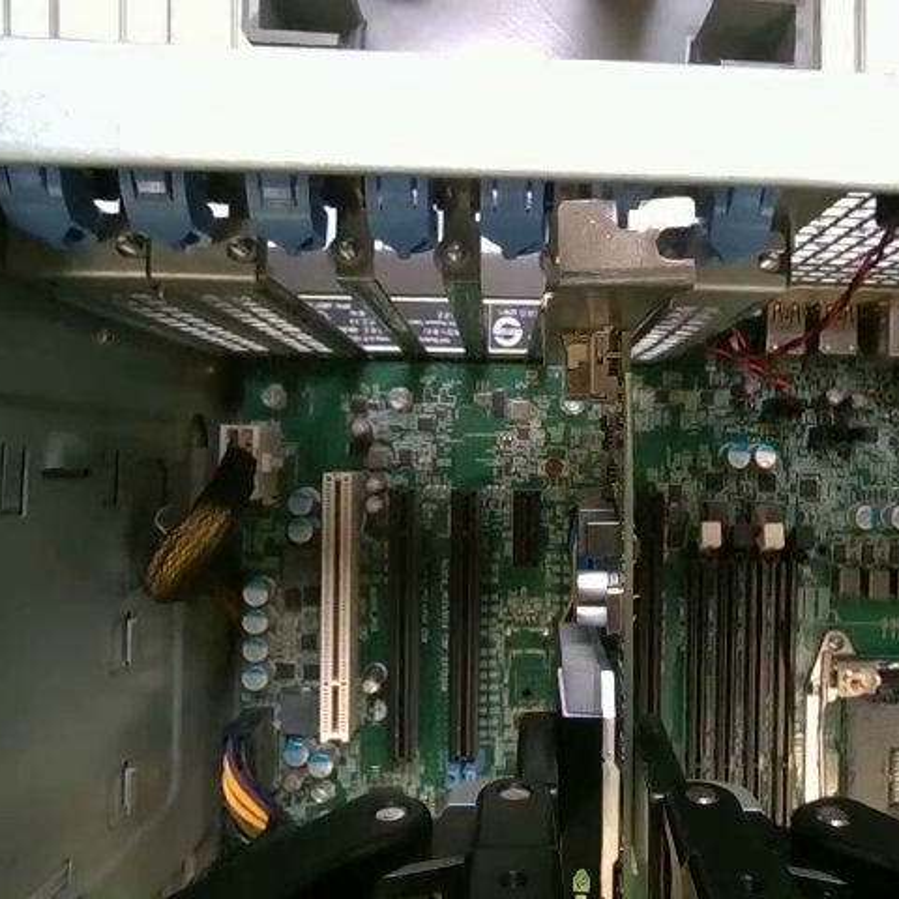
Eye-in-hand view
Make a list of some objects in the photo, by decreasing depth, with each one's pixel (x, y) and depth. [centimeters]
multicolored wire bundle: [736, 347]; 24.1 cm
multicolored wire bundle: [251, 810]; 20.6 cm

